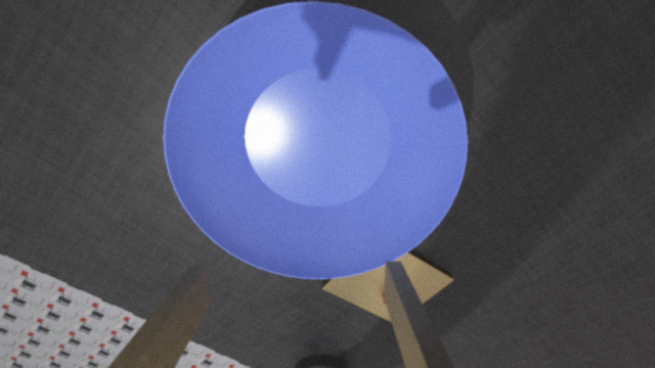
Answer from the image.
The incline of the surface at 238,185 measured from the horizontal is 50 degrees.
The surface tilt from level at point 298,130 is 0 degrees.
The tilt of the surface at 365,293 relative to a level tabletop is 0 degrees.
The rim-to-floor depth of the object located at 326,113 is 5.8 cm.
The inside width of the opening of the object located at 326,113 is 21.8 cm.
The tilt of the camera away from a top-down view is 30 degrees.
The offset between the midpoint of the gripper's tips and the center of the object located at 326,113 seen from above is 0.5 cm.
